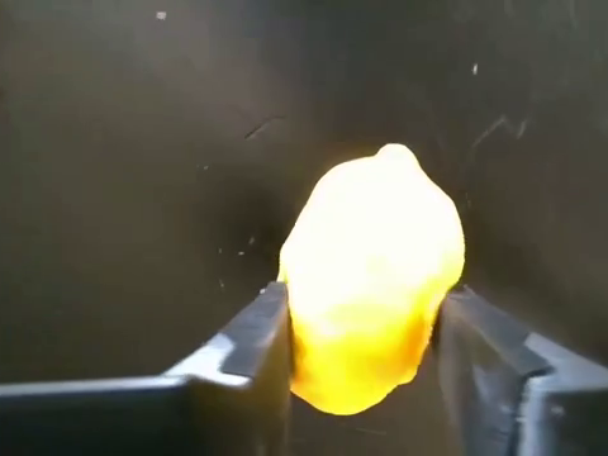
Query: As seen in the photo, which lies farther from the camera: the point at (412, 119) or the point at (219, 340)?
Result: point at (412, 119)
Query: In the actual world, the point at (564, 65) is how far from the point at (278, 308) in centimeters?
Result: 12.1
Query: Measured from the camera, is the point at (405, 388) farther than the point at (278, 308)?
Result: yep
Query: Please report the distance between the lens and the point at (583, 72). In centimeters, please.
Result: 12.7
